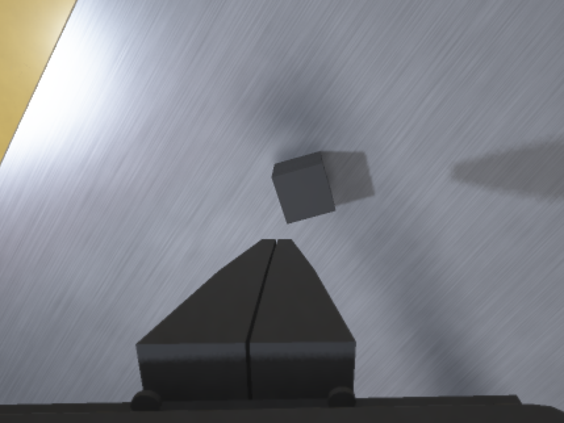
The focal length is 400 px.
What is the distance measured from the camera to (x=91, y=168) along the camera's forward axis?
0.892ft

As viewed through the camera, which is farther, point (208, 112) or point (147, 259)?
point (147, 259)

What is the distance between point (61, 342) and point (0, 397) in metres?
0.08

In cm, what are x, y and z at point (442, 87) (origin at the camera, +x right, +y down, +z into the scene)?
(10.0, -7.7, 24.2)

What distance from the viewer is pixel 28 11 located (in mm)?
1104

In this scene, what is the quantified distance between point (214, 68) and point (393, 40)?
0.11 m

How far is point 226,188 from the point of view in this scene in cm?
27.3

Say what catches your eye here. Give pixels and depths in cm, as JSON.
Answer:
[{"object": "cube", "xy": [303, 188], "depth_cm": 23.8}]

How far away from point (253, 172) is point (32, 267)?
0.17 m

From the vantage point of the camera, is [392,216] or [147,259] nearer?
[392,216]

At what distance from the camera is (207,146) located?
26.3cm

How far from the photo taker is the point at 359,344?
1.038 feet

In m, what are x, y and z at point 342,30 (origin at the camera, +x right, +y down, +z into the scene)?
(0.036, -0.106, 0.233)

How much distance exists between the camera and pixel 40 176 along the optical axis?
0.903 ft

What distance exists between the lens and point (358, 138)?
256 millimetres

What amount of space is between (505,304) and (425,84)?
183 mm

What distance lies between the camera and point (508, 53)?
0.23 meters
